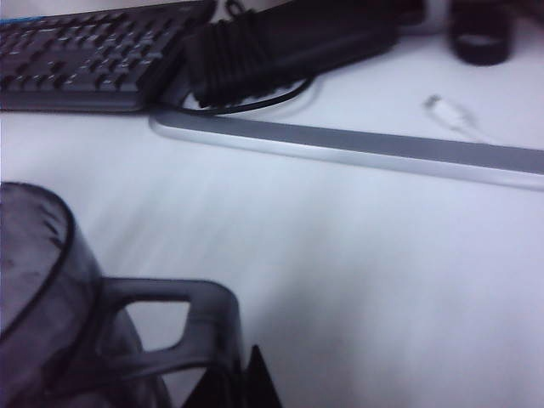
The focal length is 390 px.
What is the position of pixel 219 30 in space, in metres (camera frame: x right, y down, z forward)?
(-0.042, -0.126, 0.283)

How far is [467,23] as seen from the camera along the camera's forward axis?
0.253 m

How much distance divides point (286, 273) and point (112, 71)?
8.57 inches

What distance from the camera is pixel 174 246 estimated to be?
0.219 meters

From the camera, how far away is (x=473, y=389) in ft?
0.467

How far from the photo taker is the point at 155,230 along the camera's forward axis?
23.0cm

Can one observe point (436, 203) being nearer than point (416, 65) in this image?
Yes

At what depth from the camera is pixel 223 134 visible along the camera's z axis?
0.847 ft

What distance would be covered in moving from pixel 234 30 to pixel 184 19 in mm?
72

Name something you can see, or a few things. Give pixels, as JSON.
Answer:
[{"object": "black cup", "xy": [51, 297]}]

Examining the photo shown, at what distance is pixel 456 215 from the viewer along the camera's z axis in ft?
0.616

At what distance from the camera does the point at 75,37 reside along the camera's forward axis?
0.352 meters

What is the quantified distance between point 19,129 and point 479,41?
1.200 ft

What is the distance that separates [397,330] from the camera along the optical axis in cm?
16.2

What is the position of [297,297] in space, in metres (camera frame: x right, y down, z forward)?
(0.010, 0.044, 0.181)

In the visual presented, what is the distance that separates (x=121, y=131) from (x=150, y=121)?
0.091ft

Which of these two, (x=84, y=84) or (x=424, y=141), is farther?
(x=84, y=84)
